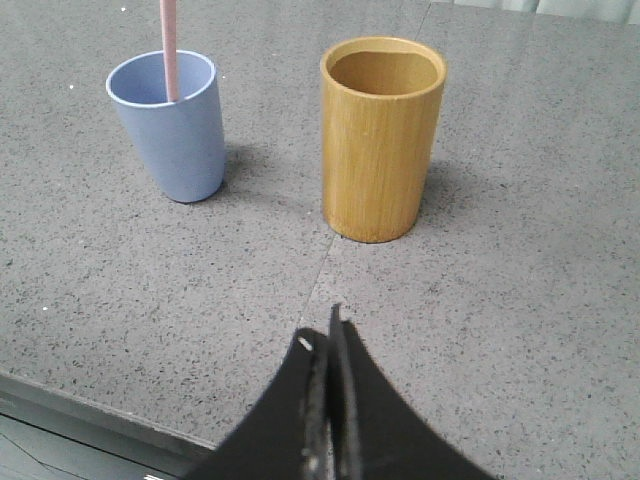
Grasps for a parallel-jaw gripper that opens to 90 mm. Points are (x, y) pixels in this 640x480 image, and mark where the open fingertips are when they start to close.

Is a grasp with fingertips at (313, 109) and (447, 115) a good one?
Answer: Yes

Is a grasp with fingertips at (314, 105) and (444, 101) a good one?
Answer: Yes

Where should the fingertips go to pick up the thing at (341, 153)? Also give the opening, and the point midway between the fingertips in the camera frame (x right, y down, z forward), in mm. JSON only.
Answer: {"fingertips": [[315, 99], [446, 107]], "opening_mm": 90, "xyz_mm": [44, -86, 341]}

